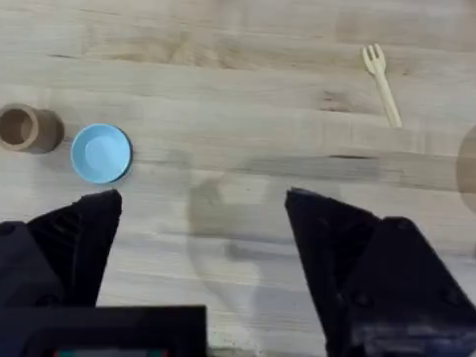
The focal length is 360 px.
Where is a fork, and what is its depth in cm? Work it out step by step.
Position in the image: (382, 81)
Edge pixels: (369, 44), (400, 127)
Size in pixels = √((400 - 369)² + (127 - 44)²) = 89 px
Actual size ≈ 11.6 cm
Depth = focal length · actual size / size in pixels = 360 · 11.6 / 89 = 46.9 cm
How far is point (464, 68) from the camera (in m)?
0.472
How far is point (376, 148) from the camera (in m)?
0.474
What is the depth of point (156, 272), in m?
0.481
